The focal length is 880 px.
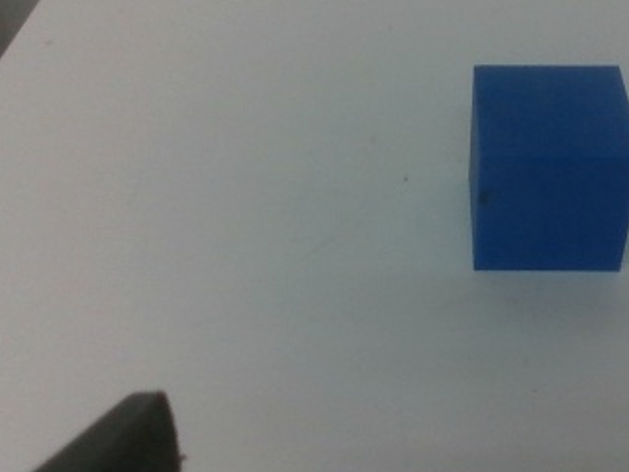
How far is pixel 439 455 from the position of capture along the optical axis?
238 mm

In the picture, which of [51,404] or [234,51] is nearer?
[51,404]

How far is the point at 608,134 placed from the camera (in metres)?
0.252

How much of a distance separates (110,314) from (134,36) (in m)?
0.172

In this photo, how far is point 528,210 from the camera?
0.264 metres

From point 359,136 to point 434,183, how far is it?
40 mm

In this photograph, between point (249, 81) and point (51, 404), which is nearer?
point (51, 404)

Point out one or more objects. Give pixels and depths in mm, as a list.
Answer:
- blue cube (553, 169): 252 mm

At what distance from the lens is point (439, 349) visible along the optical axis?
266 mm

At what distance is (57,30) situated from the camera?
427 mm

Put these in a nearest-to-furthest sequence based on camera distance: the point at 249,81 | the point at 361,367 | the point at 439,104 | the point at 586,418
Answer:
1. the point at 586,418
2. the point at 361,367
3. the point at 439,104
4. the point at 249,81

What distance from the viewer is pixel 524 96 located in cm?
27.0

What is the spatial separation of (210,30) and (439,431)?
24.1 centimetres

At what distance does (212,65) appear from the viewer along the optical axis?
0.392 meters

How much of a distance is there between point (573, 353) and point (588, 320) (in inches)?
0.59

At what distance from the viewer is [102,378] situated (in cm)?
27.2

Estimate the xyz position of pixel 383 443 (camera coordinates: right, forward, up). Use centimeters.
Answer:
(1.9, 24.4, -5.7)

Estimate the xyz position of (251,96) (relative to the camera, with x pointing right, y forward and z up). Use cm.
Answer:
(-2.6, 37.3, 5.8)
